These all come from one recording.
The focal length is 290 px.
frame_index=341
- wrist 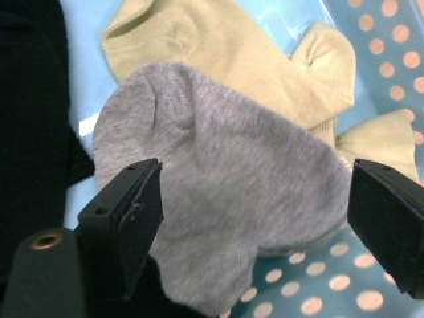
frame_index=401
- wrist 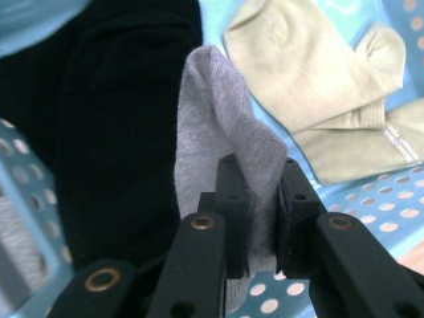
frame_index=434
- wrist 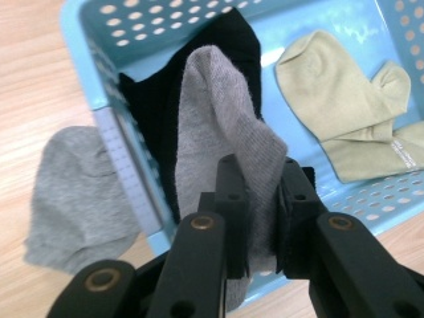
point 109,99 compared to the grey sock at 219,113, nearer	the grey sock at 219,113
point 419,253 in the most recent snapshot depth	292 mm
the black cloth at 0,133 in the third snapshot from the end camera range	118 mm
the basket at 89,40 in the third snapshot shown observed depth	176 mm
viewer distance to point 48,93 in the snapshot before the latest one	156 mm
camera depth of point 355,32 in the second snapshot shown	212 mm
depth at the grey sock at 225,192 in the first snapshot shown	111 mm
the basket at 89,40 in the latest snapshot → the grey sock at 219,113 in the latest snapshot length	115 mm
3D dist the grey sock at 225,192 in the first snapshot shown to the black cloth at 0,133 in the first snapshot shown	92 mm
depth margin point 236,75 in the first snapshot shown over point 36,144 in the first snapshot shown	27 mm
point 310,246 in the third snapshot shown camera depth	78 mm
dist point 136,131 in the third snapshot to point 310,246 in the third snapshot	167 mm
